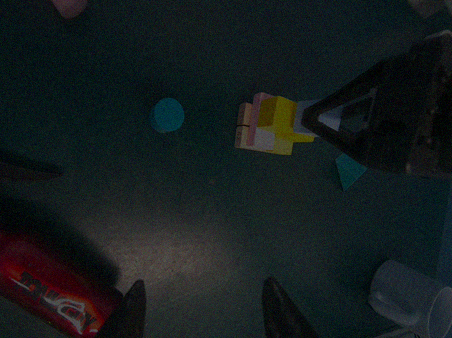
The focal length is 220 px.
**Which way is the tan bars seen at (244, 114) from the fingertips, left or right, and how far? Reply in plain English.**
From here, 5.2 centimetres right.

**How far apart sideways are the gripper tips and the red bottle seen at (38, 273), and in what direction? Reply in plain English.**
Should be 12.7 centimetres left.

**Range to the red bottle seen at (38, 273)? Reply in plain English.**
Around 17.0 centimetres.

